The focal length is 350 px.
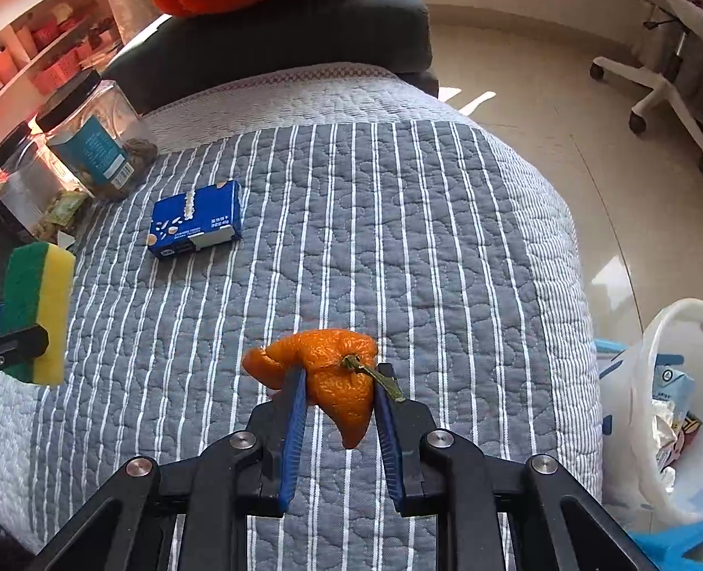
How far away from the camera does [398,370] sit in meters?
0.24

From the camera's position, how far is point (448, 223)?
0.935 feet

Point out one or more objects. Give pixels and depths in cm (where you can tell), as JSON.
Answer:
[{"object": "sponge", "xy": [38, 308]}, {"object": "white bin", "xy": [688, 420]}, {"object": "striped quilt", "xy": [395, 229], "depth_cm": 29.0}]

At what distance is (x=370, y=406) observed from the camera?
0.11 metres

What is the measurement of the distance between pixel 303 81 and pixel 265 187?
0.20m

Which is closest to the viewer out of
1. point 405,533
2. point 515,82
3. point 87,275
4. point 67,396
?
point 405,533

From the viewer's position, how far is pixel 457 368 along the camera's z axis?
0.755ft

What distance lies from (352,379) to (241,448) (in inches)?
1.83

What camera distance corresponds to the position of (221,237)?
0.29 m

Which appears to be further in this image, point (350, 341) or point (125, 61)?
point (125, 61)

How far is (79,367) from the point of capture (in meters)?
0.26

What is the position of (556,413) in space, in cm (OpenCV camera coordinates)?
(14.5, 9.0, 20.2)

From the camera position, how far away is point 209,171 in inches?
13.45

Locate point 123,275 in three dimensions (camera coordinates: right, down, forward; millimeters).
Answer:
(-234, -10, 302)

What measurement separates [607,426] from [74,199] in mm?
634

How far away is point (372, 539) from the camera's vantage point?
7.15 inches

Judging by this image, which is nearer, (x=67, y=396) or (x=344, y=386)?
(x=344, y=386)

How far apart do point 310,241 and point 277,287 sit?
50mm
